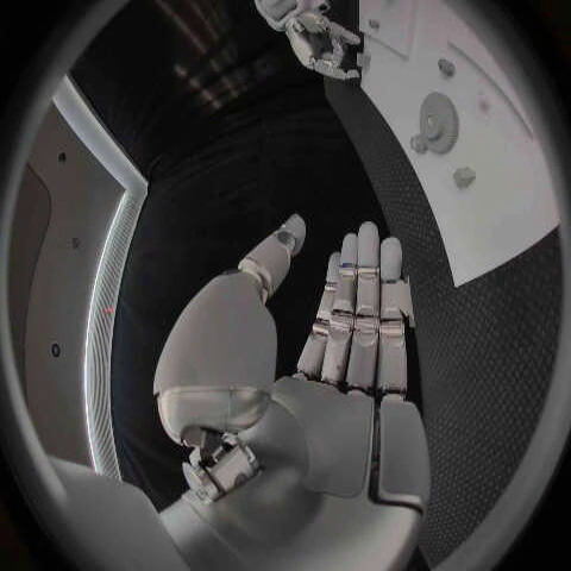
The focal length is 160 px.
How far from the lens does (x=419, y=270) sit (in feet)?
0.729

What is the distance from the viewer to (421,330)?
0.738ft

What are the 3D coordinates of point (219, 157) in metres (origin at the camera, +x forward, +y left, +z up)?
(1.059, 0.538, 0.806)

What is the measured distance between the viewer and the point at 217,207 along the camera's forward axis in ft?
2.942

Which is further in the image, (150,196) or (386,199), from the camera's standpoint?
(150,196)

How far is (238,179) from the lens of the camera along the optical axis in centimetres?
94.3

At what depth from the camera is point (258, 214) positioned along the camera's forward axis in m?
0.828

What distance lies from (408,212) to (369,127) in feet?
0.632

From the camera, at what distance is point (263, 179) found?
906 millimetres

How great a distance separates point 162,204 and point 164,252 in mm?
466

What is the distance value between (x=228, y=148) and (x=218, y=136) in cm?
26.4

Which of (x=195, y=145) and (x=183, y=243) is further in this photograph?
(x=195, y=145)

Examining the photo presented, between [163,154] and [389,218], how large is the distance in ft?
5.992

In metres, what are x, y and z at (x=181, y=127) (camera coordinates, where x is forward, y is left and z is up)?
(1.007, 0.965, 1.144)

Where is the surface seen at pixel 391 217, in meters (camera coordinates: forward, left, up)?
(0.290, -0.220, 0.116)

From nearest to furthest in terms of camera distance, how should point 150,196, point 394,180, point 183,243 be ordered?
point 394,180 → point 183,243 → point 150,196

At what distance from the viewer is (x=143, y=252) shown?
916mm

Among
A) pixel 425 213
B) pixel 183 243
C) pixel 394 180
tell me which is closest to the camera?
pixel 425 213

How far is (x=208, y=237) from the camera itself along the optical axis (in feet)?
2.746

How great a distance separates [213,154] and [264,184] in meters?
0.651

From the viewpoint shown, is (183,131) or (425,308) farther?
(183,131)

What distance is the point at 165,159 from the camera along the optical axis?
1.109 meters

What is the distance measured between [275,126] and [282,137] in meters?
0.178
